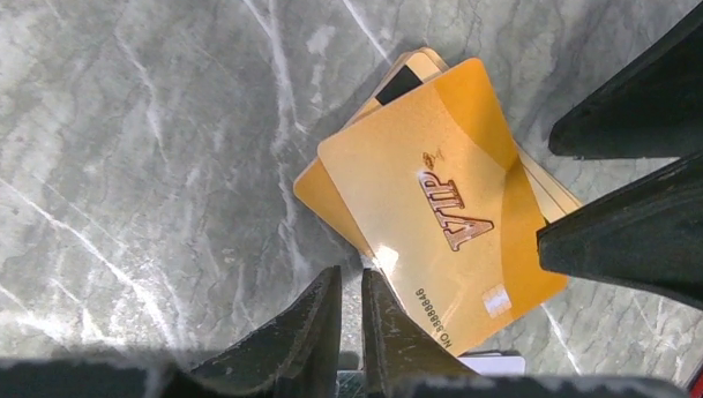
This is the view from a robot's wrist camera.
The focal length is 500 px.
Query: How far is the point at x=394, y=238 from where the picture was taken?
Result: The camera is 15.0 centimeters from the point at x=394, y=238.
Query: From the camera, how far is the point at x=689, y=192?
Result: The camera is 9.6 centimeters from the point at x=689, y=192.
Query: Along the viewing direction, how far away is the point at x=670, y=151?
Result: Looks like 14.6 centimeters.
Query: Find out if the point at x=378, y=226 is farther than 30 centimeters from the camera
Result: No
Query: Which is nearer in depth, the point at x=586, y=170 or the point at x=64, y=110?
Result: Going with the point at x=64, y=110.
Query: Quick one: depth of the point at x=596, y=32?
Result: It's 15.8 centimeters away.
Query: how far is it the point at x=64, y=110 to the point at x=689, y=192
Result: About 14.6 centimeters, straight-line.
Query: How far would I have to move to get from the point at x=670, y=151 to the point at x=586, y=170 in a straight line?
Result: Straight line: 2.8 centimeters.
